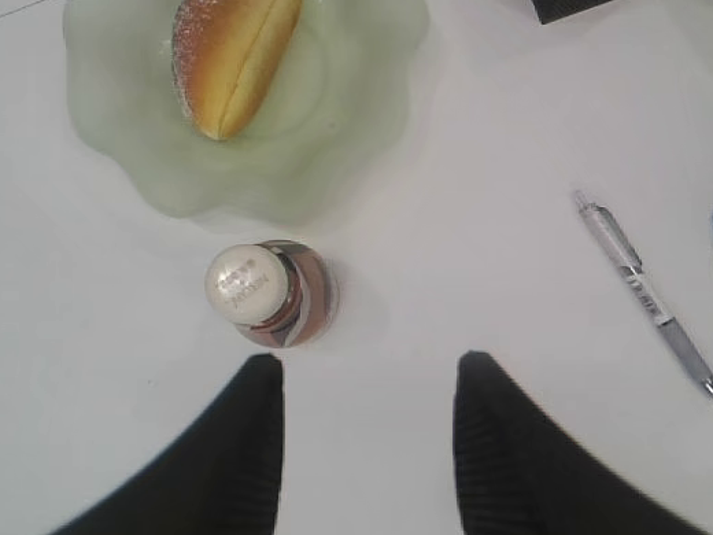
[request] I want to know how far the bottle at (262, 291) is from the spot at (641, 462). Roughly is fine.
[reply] approximately 0.27 m
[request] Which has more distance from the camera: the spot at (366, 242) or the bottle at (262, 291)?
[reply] the spot at (366, 242)
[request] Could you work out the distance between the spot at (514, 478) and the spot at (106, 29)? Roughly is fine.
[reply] approximately 0.41 m
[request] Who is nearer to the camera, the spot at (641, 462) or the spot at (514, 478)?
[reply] the spot at (514, 478)
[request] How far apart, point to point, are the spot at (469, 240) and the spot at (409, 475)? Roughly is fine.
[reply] approximately 0.15 m
